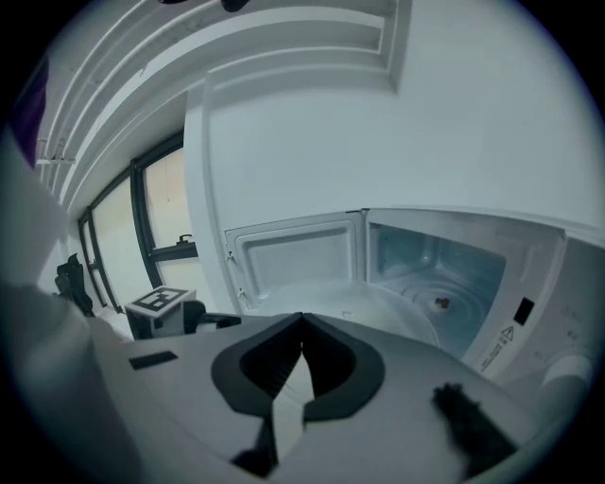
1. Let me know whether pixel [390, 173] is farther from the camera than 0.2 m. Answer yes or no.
yes
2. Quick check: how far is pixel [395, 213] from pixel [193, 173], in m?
0.73
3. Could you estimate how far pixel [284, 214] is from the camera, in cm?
57
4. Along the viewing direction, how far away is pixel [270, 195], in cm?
56
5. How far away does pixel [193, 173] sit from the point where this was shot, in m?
0.49
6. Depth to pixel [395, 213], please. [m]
0.22
